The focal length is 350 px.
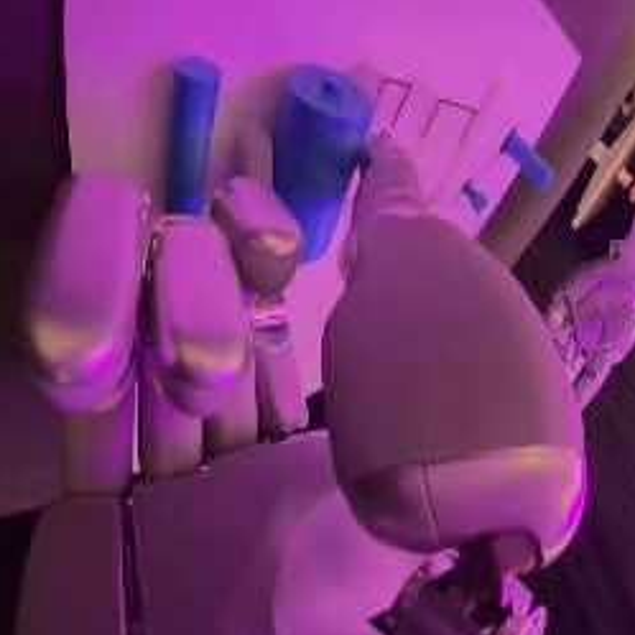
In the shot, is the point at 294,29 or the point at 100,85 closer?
the point at 100,85

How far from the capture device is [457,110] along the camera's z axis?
0.15 meters

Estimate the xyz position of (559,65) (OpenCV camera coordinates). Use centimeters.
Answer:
(21.5, -16.5, 22.2)

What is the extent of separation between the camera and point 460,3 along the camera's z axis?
0.417ft

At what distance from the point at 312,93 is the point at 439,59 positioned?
0.09 meters

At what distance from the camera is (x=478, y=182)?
0.26 m

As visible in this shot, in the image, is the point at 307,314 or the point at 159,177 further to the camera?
the point at 307,314

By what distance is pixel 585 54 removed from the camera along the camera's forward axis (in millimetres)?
242

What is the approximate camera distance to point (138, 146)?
0.324 ft

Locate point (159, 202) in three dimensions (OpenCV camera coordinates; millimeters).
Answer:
(-60, -33, 118)

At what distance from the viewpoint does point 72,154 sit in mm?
87

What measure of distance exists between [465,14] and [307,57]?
9.2 cm

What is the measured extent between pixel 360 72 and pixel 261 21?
52 mm

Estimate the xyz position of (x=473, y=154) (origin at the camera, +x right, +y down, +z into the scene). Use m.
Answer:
(0.114, -0.091, 0.223)

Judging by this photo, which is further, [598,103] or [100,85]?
[598,103]

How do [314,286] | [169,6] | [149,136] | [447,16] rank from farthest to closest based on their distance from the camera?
[314,286] → [447,16] → [149,136] → [169,6]

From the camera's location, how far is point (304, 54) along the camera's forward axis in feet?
0.36

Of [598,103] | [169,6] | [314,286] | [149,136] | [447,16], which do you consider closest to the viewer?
[169,6]

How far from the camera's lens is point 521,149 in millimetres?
223

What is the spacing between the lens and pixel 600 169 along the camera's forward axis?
4.041 feet

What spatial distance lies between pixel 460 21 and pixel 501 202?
10.41 inches

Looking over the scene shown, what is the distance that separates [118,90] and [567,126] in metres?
0.47

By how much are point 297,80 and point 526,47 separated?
18.6 cm
